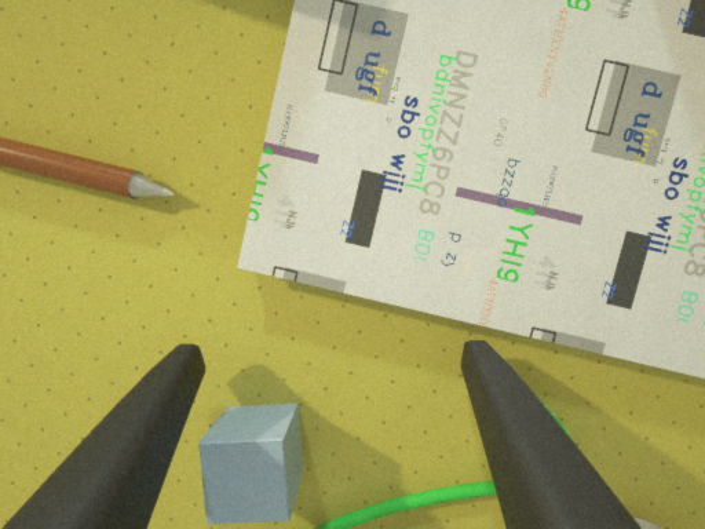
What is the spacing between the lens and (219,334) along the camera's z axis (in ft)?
0.56

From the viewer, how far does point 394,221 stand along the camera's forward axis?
151 millimetres

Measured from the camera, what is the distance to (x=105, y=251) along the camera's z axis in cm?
16.8

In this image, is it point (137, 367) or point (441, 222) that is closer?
point (441, 222)

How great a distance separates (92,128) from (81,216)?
3.8cm

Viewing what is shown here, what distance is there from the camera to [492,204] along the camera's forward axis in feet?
0.49

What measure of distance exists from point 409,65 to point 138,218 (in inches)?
5.06

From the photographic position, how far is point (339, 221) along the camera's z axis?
151 millimetres

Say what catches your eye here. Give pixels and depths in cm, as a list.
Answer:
- book (496, 167): 14.8 cm
- marker (77, 170): 15.5 cm
- cube (252, 464): 14.0 cm

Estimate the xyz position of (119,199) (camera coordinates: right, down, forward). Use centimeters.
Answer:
(-10.1, -2.8, 16.7)

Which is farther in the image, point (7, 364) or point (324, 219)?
point (7, 364)

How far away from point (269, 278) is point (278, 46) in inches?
3.83

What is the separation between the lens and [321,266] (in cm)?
15.3

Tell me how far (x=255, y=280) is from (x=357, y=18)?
11.1 centimetres

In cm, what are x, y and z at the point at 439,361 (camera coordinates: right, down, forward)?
(3.8, 4.2, 16.7)

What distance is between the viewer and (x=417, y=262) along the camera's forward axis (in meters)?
0.15

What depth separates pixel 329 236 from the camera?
0.498 ft

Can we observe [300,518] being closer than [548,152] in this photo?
No
